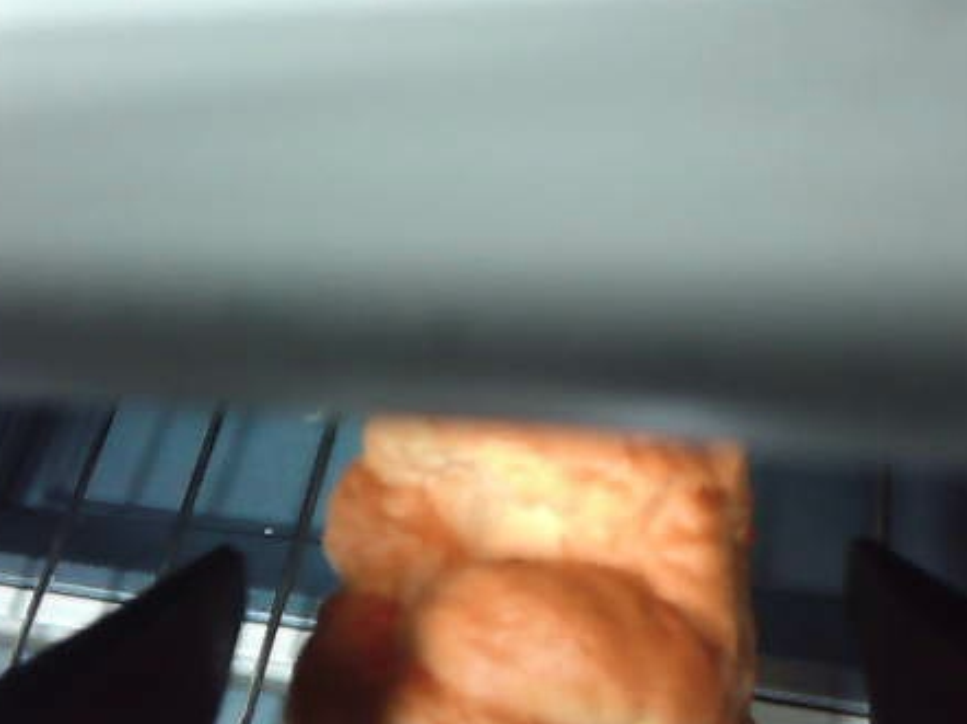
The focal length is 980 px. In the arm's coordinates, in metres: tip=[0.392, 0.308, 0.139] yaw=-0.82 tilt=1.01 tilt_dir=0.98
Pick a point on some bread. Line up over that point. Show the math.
Bread: at (539, 672)
Going straight down, the gripper lands at: (552, 574)
Offset right in the image: about 0.005 m
Offset up in the image: about -0.018 m
Image right, in the arm's axes = (cos(yaw), sin(yaw)) = (cos(-0.82), sin(-0.82)) = (0.682, -0.731)
Image up, in the arm's axes = (-sin(yaw), cos(yaw)) = (0.731, 0.682)
Move = offset right * image right + offset up * image up = 0.005 * (0.682, -0.731) + (-0.018) * (0.731, 0.682) = (-0.010, -0.016) m
New position = tip + move = (0.392, 0.308) + (-0.010, -0.016) = (0.382, 0.292) m
Length of the move = sqrt((-0.010)^2 + (-0.016)^2) = 0.019 m
Lined up before moving (within 0.02 m)? 0.019 < 0.02, so yes
